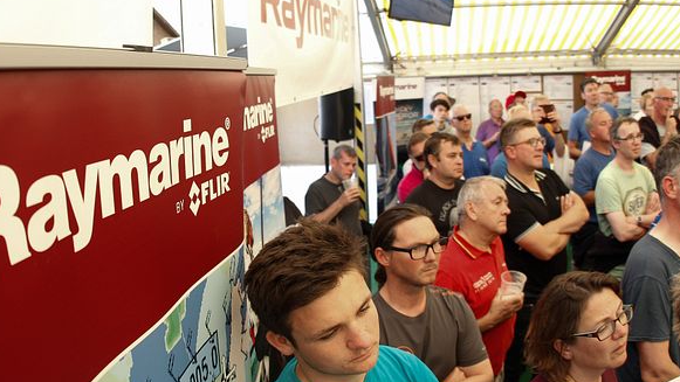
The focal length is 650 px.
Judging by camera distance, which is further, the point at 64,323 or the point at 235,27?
the point at 235,27

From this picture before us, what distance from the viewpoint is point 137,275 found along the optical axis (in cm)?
93

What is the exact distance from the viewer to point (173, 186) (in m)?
1.07

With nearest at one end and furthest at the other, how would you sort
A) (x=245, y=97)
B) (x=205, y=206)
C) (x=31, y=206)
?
1. (x=31, y=206)
2. (x=205, y=206)
3. (x=245, y=97)

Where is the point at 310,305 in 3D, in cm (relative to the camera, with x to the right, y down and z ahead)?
(-6, 24, 137)

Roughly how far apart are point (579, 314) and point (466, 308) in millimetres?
487

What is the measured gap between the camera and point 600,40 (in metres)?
12.3

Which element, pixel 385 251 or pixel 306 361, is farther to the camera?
pixel 385 251

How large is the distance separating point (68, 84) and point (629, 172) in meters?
3.89

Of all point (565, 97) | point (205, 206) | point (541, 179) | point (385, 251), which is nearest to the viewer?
point (205, 206)

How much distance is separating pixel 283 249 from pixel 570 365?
1.08 m

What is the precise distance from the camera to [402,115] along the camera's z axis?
9790mm

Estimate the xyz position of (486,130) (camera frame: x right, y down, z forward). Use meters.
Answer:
(1.97, -0.82, 8.82)

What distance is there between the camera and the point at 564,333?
202 centimetres

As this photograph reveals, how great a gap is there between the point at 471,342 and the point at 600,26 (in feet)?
36.3

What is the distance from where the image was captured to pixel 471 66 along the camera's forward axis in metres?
13.1

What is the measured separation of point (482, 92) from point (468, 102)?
33cm

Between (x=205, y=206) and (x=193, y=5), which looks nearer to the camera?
(x=205, y=206)

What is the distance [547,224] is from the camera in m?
3.56

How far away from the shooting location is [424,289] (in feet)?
7.92

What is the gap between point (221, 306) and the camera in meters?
1.38

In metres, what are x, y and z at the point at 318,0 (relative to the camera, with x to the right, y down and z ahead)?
(-0.10, -0.95, 3.28)

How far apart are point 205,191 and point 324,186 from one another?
11.3 feet
